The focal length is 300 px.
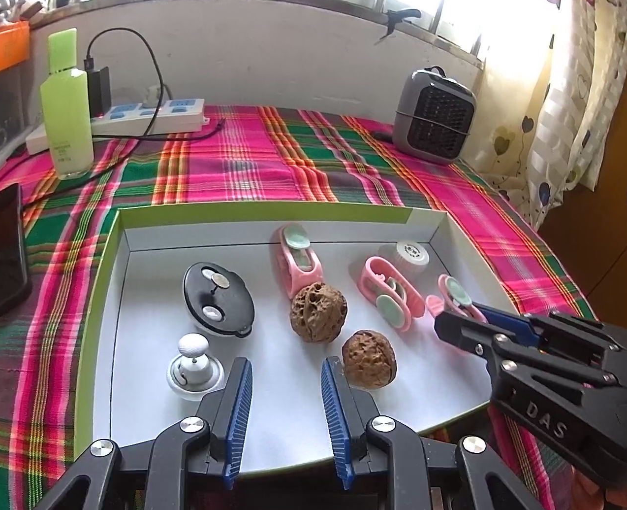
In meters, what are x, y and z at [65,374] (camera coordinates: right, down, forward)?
(-0.127, 0.058, 0.107)

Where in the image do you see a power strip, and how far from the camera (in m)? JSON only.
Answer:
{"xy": [148, 115], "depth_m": 0.303}

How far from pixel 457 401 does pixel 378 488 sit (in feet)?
0.37

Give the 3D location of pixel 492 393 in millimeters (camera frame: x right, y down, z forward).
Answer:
(77, 55, 101)

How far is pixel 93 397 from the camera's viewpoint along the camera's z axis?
89 mm

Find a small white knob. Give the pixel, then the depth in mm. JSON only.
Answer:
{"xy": [194, 368], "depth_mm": 112}

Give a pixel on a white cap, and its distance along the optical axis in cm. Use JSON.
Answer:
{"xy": [407, 256], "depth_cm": 20.1}

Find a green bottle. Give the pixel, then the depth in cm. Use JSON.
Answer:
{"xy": [66, 112], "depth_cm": 18.6}

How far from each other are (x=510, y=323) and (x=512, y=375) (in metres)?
0.07

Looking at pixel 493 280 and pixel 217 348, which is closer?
pixel 217 348

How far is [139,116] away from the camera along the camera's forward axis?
30.0cm

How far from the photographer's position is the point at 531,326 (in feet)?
0.45

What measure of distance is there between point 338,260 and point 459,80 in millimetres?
657

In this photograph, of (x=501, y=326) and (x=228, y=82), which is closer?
(x=501, y=326)

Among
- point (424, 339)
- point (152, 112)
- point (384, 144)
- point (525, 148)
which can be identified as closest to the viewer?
point (424, 339)

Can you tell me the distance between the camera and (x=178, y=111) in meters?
0.32

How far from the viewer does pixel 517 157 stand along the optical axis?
618mm

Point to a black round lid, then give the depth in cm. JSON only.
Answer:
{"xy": [217, 304], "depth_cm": 14.2}

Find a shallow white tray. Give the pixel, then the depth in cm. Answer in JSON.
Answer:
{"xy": [109, 301], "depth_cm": 12.7}

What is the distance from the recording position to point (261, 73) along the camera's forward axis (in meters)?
0.48

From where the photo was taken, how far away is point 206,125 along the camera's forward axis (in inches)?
14.02

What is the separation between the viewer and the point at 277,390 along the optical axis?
135mm

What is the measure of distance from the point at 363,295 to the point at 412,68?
58.4cm
